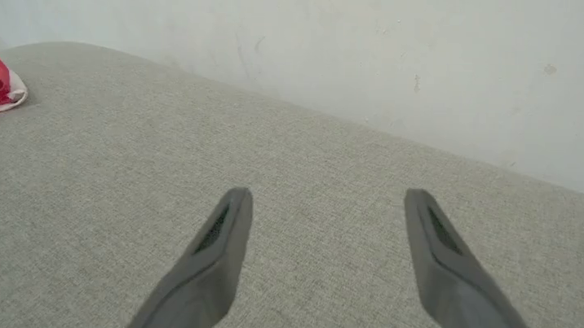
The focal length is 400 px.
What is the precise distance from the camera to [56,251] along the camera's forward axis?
221mm

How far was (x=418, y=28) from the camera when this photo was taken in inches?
15.36

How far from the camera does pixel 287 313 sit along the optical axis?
0.613 feet

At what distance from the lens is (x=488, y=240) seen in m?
0.22

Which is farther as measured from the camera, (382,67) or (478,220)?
(382,67)

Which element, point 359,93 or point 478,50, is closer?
point 478,50

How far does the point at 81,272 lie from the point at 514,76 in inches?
14.69

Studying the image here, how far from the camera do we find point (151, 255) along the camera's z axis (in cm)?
21.6

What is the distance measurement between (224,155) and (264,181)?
4.5 cm

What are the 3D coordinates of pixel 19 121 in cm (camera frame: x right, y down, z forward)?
(-22.2, -3.5, 34.3)

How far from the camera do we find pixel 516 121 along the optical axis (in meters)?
0.38

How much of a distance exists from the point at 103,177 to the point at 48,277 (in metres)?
0.08

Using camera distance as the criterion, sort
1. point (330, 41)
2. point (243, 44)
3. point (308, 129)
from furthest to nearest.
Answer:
point (243, 44) > point (330, 41) > point (308, 129)

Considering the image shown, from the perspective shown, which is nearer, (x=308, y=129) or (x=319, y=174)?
(x=319, y=174)

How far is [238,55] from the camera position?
571 mm

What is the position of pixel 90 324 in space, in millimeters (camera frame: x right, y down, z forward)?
(-88, 71, 185)

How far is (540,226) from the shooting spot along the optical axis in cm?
23.6

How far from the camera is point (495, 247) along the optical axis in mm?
219

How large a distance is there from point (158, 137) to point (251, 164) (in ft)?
0.27

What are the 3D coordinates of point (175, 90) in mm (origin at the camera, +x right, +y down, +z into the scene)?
(-116, -73, 412)

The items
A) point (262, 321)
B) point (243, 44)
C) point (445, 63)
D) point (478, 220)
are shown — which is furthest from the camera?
point (243, 44)

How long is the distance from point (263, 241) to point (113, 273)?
75 mm

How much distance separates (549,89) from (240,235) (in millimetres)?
361
